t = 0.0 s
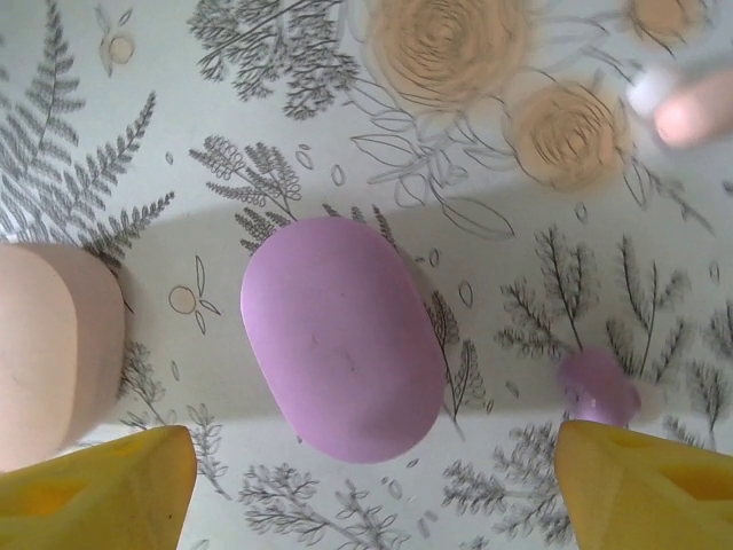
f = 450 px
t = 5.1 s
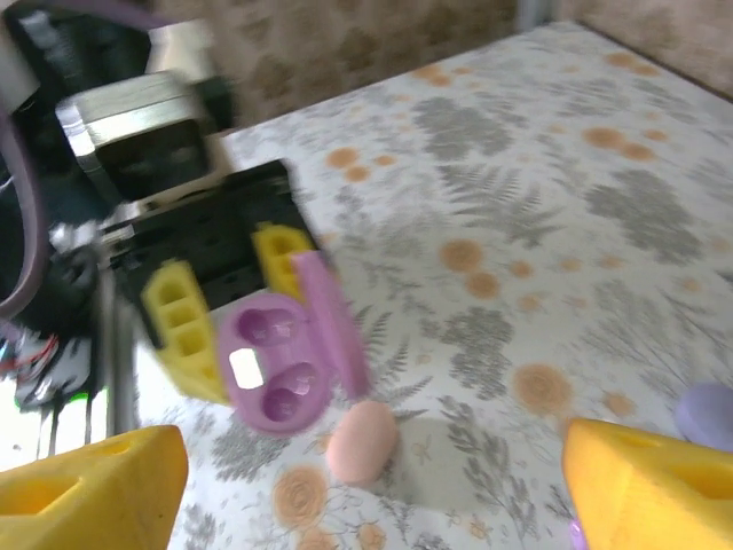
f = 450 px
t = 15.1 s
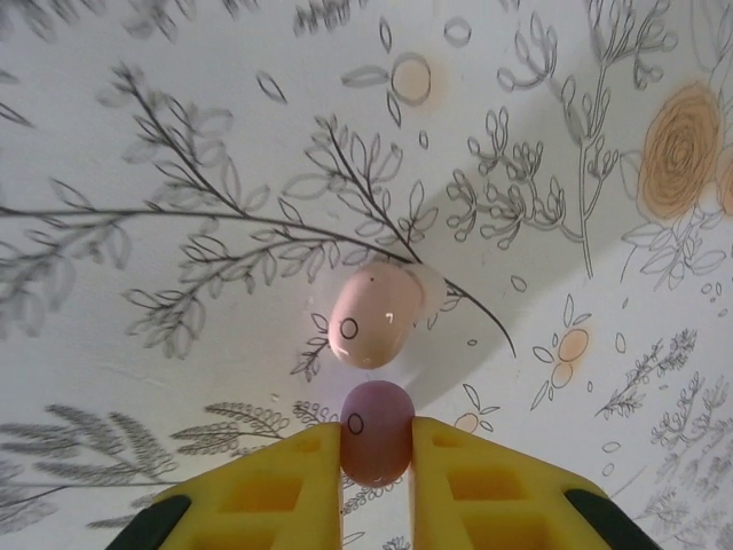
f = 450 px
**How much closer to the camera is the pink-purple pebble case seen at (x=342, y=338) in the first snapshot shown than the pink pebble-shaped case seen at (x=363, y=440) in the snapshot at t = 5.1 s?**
208mm

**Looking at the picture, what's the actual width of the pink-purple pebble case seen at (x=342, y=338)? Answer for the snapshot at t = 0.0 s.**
41mm

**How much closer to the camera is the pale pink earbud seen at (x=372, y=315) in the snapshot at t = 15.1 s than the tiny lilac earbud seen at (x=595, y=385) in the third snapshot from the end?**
25mm

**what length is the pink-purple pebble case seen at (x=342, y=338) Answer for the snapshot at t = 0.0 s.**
59mm

